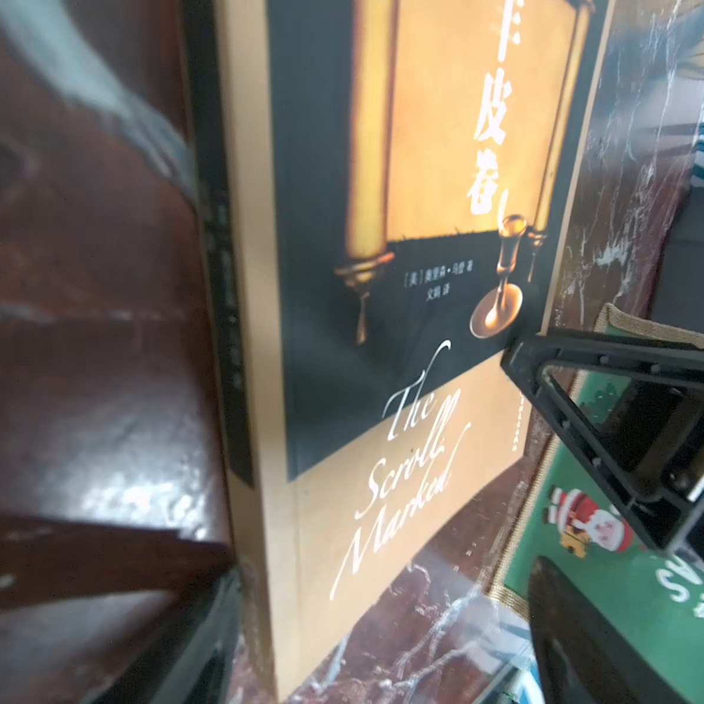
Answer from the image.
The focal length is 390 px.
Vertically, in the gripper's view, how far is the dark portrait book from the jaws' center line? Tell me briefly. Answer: 3.6 in up in the tool frame.
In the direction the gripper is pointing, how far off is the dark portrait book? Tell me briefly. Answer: That'd be 0.9 in.
